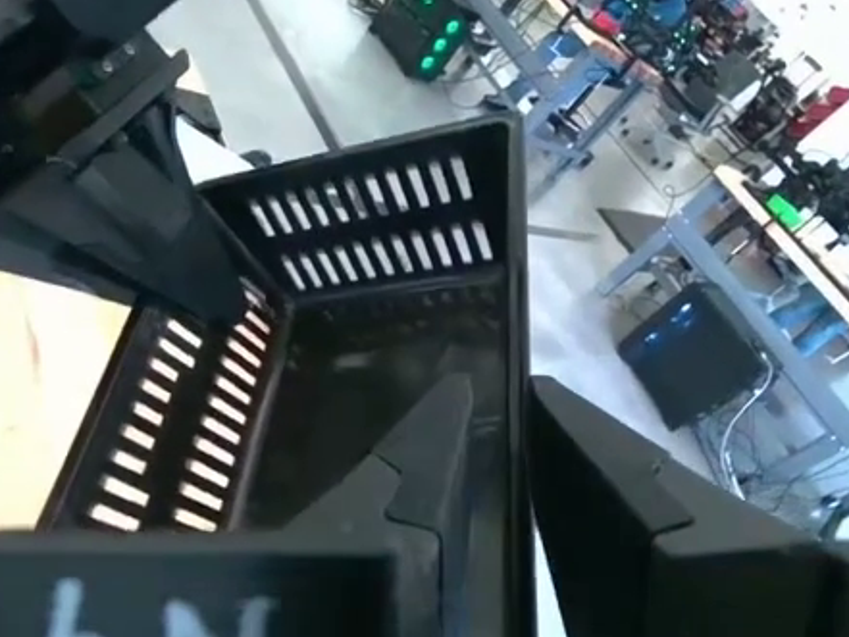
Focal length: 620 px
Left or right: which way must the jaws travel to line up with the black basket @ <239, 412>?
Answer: Left.
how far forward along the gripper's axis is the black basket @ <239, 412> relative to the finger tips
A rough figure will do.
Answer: 8 centimeters.
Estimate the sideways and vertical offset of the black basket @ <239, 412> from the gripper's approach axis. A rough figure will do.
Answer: Left 7 centimeters / down 4 centimeters.
